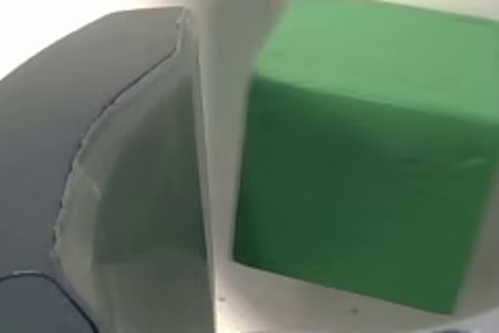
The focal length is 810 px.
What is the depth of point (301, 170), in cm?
13.2
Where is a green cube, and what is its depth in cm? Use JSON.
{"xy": [379, 100], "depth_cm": 12.3}
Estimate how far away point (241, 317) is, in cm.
20.2
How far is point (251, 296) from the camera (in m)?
0.198
